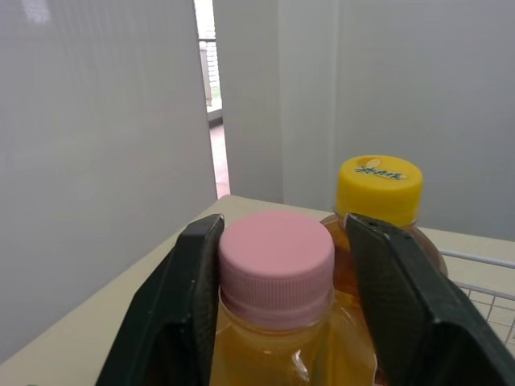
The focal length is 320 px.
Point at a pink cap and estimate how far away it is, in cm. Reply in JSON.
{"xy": [276, 253], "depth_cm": 7.7}
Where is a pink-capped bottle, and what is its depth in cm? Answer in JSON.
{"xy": [286, 334], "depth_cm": 7.9}
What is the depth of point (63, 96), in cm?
51.8
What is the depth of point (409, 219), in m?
0.10
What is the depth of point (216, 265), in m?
0.09
